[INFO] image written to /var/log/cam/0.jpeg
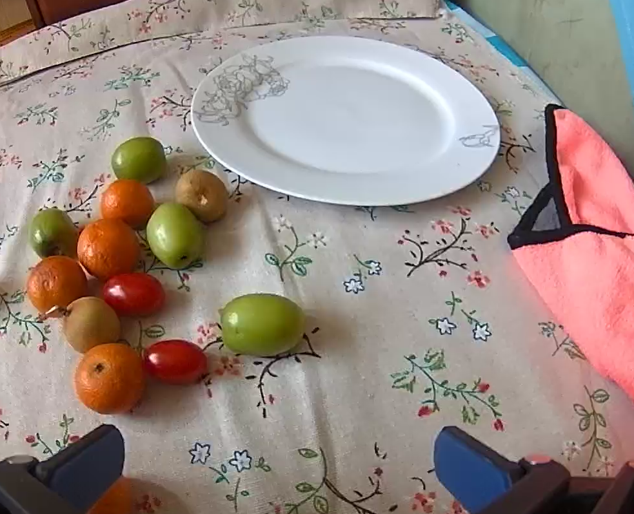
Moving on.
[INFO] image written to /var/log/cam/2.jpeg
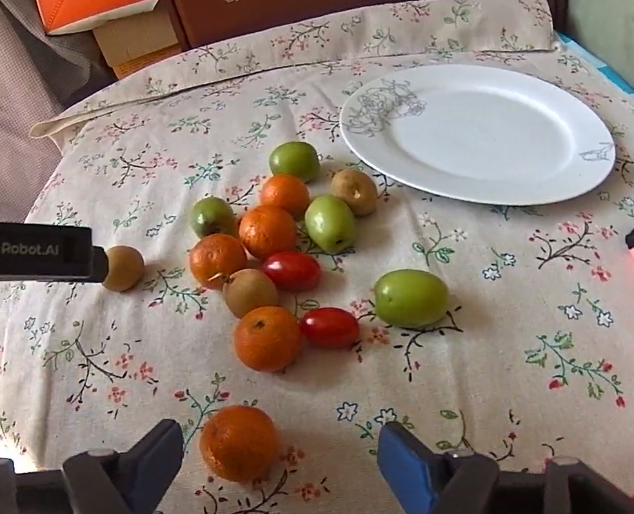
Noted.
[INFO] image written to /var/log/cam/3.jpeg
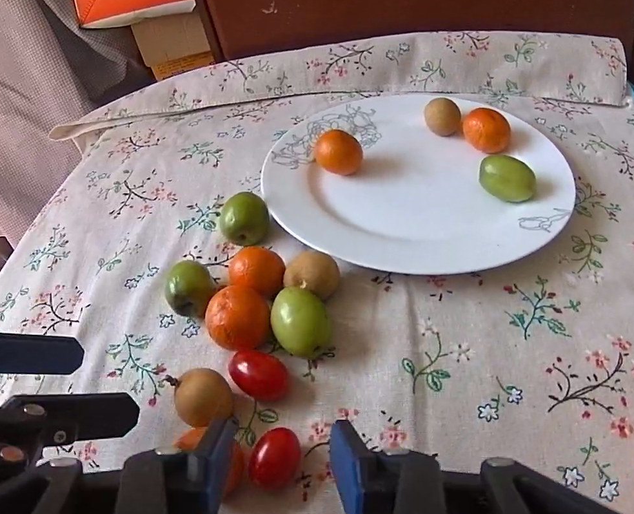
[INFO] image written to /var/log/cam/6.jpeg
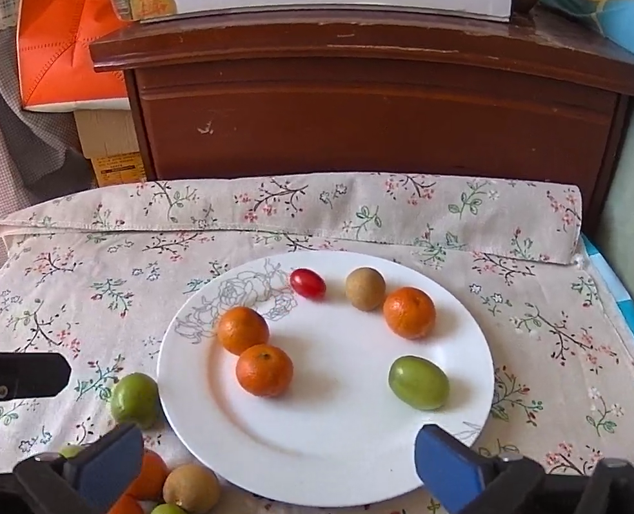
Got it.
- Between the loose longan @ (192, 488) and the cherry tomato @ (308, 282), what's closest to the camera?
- the loose longan
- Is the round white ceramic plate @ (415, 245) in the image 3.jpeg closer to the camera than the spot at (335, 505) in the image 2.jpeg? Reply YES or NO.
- NO
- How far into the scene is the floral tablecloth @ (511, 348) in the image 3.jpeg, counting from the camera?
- 211 mm
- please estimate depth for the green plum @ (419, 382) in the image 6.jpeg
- 251 mm
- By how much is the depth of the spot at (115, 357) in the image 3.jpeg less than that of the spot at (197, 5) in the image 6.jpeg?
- 141 mm
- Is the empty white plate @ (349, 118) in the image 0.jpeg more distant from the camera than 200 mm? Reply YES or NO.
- YES
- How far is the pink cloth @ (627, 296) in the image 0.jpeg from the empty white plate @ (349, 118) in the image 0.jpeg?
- 202 mm
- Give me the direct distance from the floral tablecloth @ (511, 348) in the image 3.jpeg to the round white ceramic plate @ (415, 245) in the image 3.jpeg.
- 76 mm
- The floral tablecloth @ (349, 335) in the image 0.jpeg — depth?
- 217 mm
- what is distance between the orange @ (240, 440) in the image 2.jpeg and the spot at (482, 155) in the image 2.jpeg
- 243 mm
